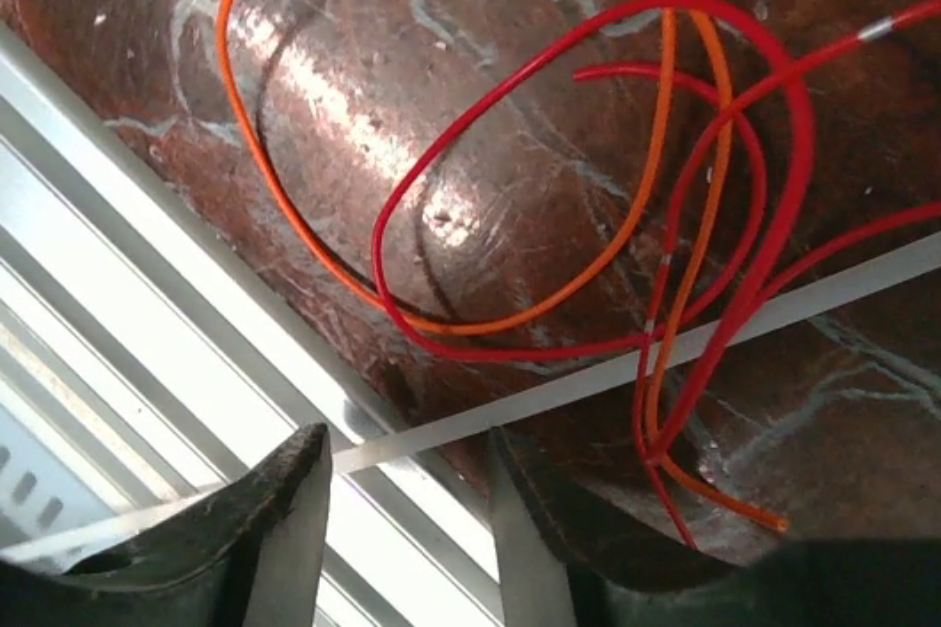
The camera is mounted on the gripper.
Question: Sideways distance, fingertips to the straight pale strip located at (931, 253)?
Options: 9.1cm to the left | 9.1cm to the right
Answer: 9.1cm to the right

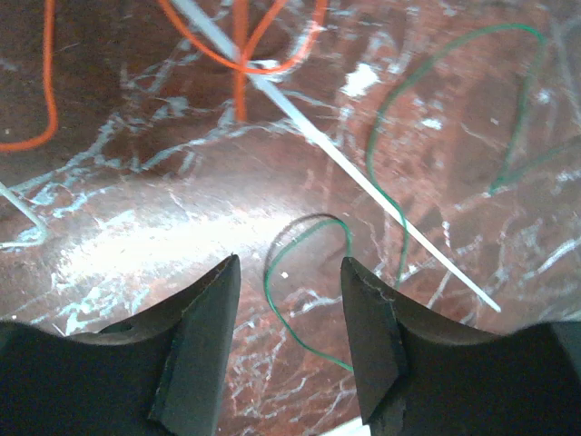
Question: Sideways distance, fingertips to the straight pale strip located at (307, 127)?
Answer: 1.4cm to the right

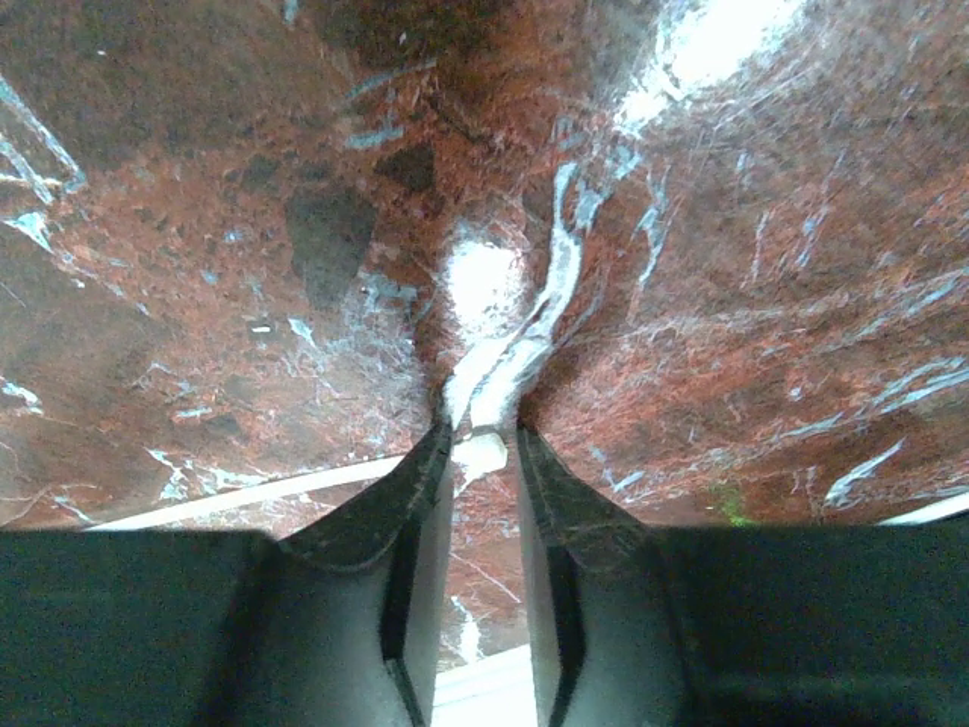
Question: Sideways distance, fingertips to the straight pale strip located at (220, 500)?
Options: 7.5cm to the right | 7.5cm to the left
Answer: 7.5cm to the left

